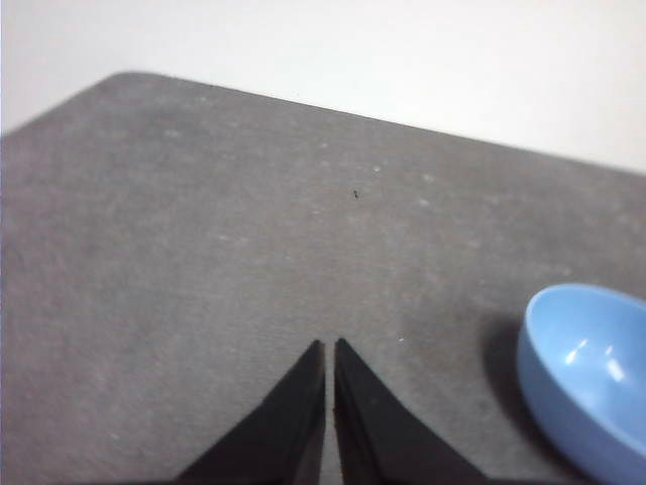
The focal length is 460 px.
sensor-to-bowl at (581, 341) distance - 31 centimetres
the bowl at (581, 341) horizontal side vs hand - Right
